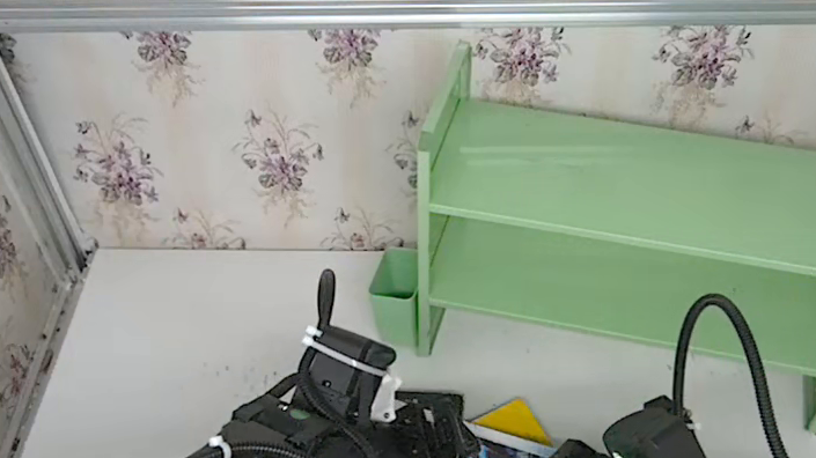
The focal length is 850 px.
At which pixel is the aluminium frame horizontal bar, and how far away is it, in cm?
(309, 9), 101.1 cm
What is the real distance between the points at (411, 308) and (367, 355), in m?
0.321
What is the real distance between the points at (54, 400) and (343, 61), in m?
0.572
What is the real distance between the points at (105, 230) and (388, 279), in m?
0.442
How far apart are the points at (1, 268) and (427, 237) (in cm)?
58.1
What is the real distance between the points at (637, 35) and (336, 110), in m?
0.400
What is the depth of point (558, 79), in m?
1.110
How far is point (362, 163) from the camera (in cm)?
117.3
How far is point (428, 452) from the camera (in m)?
0.784
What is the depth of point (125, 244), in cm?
125.9
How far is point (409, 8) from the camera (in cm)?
100.8
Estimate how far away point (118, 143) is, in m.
1.166
